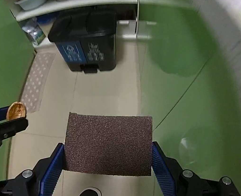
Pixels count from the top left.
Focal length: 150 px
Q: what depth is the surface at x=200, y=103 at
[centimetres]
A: 16.1cm
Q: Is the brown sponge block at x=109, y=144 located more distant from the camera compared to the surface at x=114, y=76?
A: nope
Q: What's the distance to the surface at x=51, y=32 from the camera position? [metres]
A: 0.745m
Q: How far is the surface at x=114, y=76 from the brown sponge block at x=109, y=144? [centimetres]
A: 93.4cm
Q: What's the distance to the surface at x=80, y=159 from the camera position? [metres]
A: 0.104m
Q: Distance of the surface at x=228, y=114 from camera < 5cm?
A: nope
